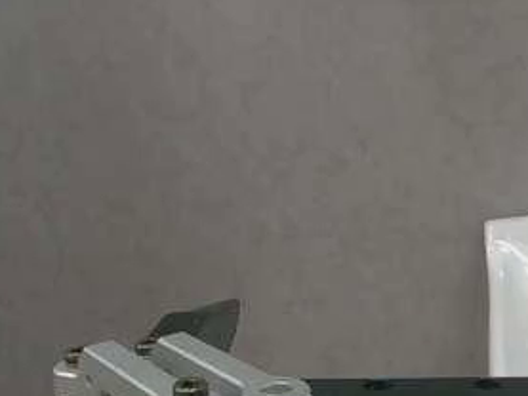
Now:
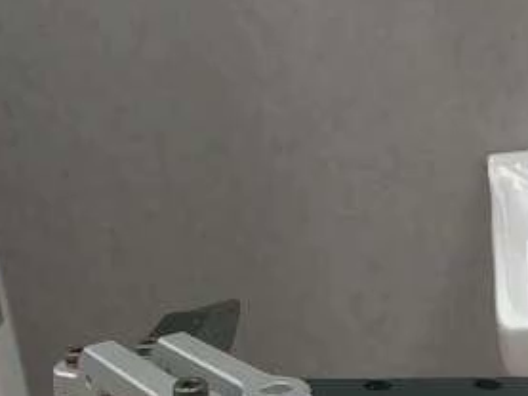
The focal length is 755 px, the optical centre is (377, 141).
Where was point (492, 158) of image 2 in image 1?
[491, 228]
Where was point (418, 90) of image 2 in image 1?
[389, 132]
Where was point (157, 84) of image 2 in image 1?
[40, 122]
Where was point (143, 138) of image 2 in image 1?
[25, 192]
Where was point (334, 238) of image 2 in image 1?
[279, 327]
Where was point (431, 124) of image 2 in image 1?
[408, 178]
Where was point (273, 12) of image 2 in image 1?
[191, 25]
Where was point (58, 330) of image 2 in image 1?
out of view
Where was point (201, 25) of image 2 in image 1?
[95, 43]
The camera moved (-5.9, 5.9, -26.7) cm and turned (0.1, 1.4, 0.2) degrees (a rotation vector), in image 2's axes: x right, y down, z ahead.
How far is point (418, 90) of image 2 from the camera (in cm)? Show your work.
Same point in image 1: (389, 132)
Lens distortion: small
Without the rotation = (389, 132) rotated by (-0.1, -1.4, -0.2) degrees = (371, 133)
Parallax in x = 371 - 418 = -47 px
Pixels from centre = 371 - 377 = -6 px
Depth = (focal length * move right - pixels from centre * move ahead) / parallax = (755 * (-5.9) - (-6) * (-26.7)) / (-47) = (-4454.5 - 160.2) / (-47) = -4614.7 / (-47) = 98.2 cm
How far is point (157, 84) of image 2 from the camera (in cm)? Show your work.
Same point in image 1: (40, 122)
Lens distortion: small
Without the rotation = (40, 122) rotated by (-0.1, -1.4, -0.2) degrees = (18, 124)
Parallax in x = 18 - 157 = -139 px
Pixels from centre = 18 - 377 = -359 px
Depth = (focal length * move right - pixels from centre * move ahead) / parallax = (755 * (-5.9) - (-359) * (-26.7)) / (-139) = (-4454.5 - 9585.3) / (-139) = -14039.8 / (-139) = 101.0 cm
